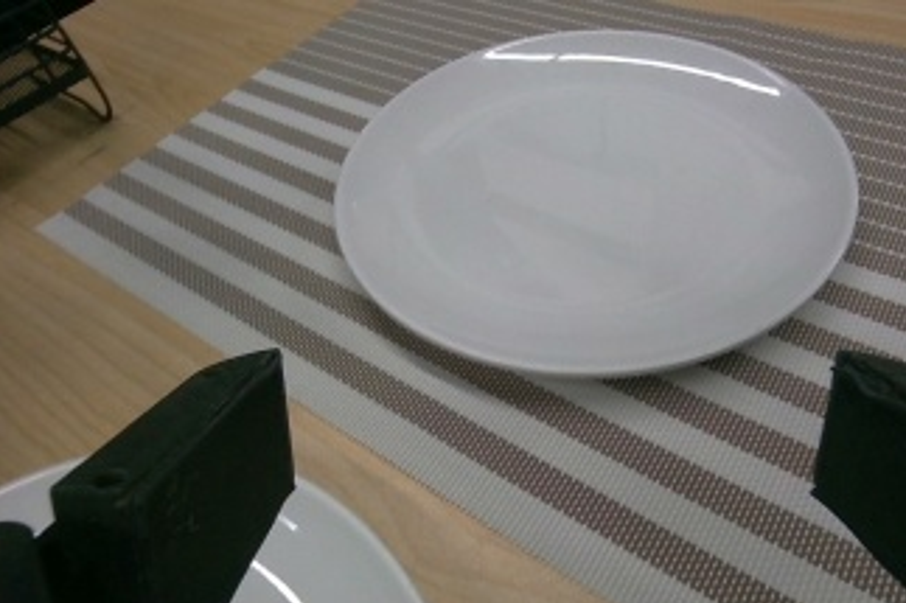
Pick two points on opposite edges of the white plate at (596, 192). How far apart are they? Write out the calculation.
Real size ~ 19.6 cm
Edges: (335, 203), (856, 203)
Size in pixels = 856 - 335 = 521 px
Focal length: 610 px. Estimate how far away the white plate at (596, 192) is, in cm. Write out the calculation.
Distance from the camera = focal length * real size / size in pixels = 610 * 19.6 / 521 = 22.9 cm
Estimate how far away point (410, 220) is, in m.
0.254
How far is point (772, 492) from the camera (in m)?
0.177
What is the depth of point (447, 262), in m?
0.239
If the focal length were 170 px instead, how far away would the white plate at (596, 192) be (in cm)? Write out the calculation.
Distance from the camera = focal length * real size / size in pixels = 170 * 19.6 / 521 = 6.4 cm
